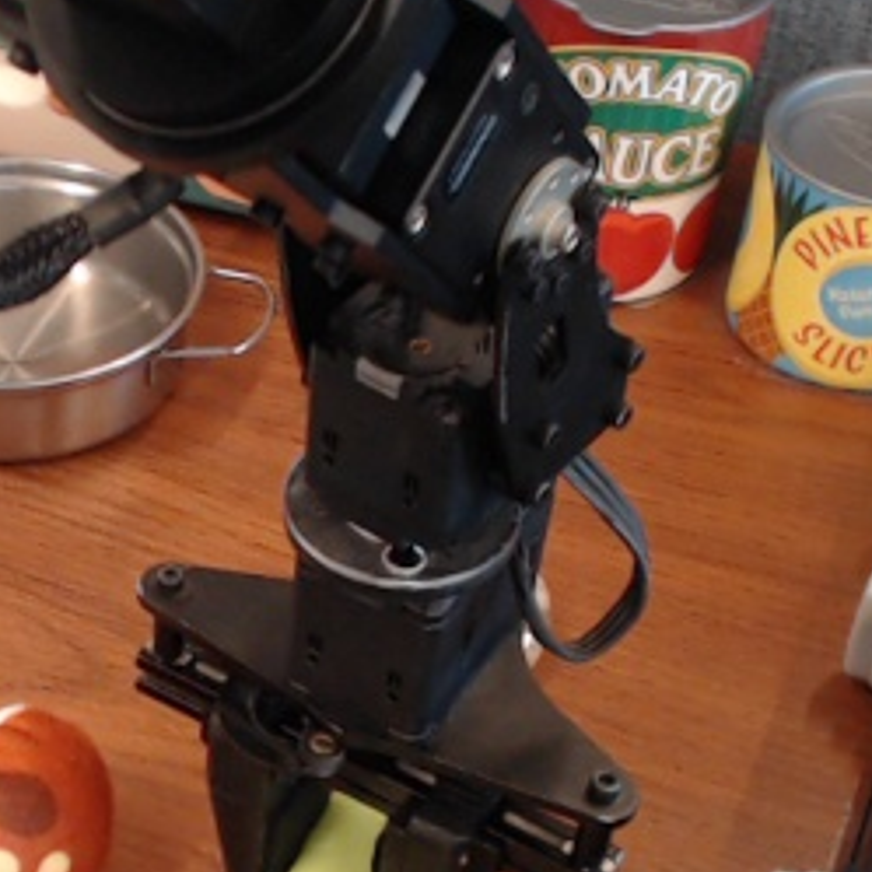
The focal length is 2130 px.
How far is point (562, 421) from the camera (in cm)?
33.7
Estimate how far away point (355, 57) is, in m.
0.235
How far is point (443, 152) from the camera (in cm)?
27.7
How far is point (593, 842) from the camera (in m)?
0.380
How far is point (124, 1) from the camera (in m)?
0.228
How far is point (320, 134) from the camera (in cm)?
23.9
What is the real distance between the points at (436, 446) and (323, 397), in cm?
2.2
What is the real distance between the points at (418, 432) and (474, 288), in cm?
4.0
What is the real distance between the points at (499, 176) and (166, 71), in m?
0.064
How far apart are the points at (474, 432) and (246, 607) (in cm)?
8.4
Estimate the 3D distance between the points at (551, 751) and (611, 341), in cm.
7.9
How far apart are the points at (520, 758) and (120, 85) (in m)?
0.175
